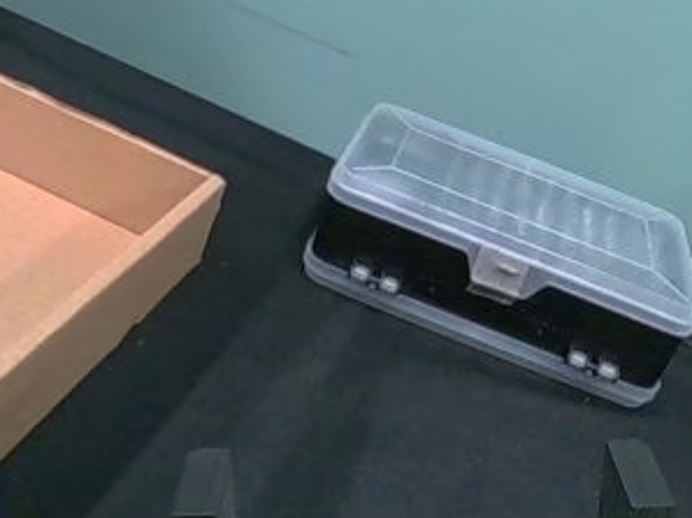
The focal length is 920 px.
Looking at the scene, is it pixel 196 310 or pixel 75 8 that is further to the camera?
pixel 75 8

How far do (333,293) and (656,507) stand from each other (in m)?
0.238

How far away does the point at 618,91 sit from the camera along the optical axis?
2.200 feet

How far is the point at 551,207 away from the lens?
0.393 metres

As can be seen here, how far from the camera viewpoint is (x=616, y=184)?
70.7cm

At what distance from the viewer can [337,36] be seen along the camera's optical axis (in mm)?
728

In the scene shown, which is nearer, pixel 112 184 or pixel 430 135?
pixel 112 184

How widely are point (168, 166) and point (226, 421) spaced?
0.105 metres

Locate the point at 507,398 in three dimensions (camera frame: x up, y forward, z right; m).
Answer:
(-0.053, 0.360, 0.062)

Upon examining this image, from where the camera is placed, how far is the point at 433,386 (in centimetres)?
35.2

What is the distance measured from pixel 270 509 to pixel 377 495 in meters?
0.037

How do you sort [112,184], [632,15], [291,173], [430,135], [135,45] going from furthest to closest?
1. [135,45]
2. [632,15]
3. [291,173]
4. [430,135]
5. [112,184]

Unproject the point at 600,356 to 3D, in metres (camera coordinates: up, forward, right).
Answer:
(-0.038, 0.368, 0.101)

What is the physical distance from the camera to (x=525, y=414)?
354mm

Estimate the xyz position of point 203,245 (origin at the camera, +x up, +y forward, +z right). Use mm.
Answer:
(6, 361, -56)

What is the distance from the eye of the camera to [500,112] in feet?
2.331

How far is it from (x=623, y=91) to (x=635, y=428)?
369 mm

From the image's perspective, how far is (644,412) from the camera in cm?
38.0

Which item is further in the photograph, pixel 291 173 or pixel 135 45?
pixel 135 45

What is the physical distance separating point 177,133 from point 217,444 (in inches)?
7.77

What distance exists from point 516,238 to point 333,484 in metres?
0.125

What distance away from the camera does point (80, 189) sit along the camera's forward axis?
0.367m

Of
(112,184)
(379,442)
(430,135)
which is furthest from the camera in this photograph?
(430,135)
